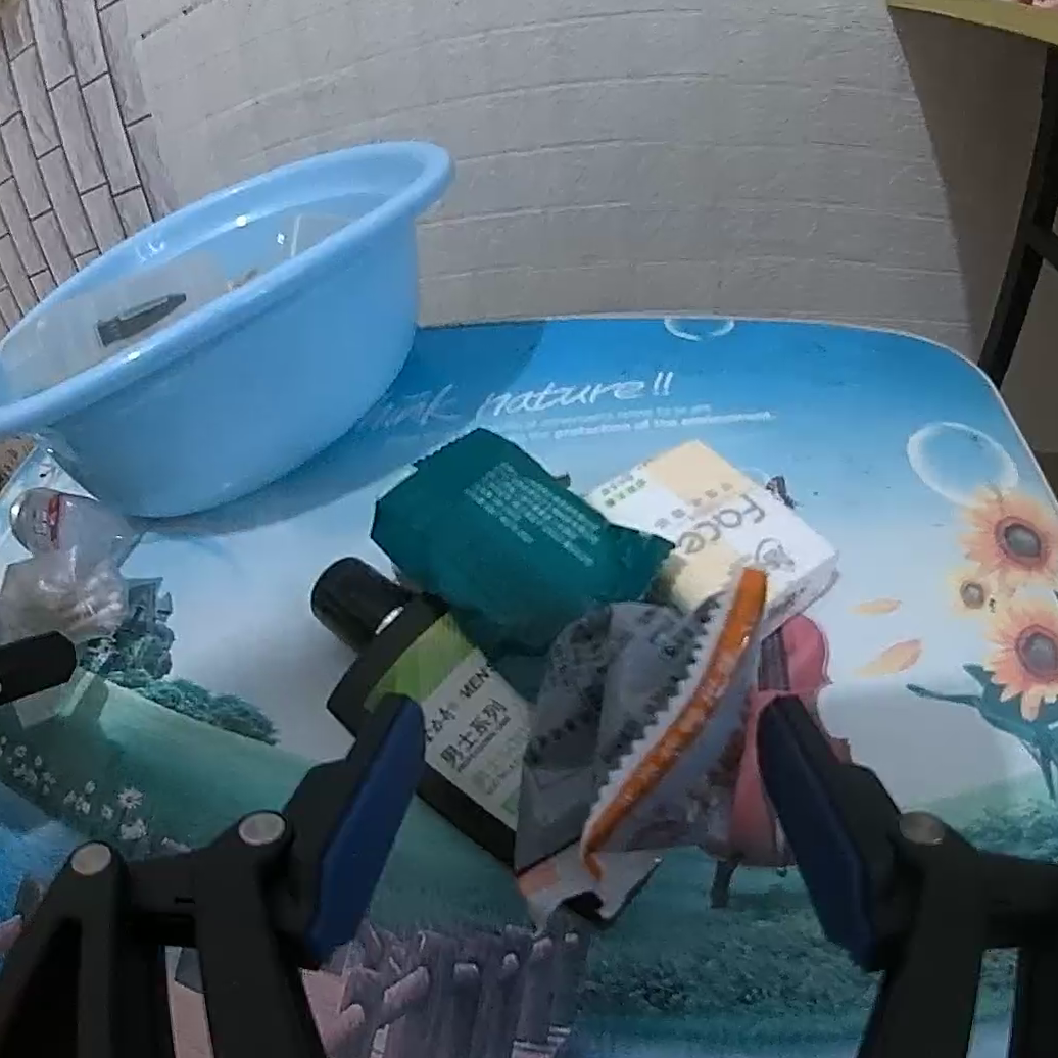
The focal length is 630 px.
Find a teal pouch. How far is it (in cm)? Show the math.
Location: (518, 545)
Endpoints: (457, 619), (576, 493)
Apparent span = √((576 − 457)² + (619 − 493)²) = 173 px
Physical span ≈ 4.6 cm
Distance = focal length × physical span / apparent span = 630 × 4.6 / 173 = 16.8 cm
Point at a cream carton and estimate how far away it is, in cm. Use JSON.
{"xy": [722, 534], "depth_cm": 16.9}
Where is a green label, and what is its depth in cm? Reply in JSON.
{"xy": [446, 698], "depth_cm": 14.2}
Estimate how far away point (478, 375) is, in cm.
27.6
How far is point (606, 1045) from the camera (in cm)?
10.4
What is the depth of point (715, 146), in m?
0.585
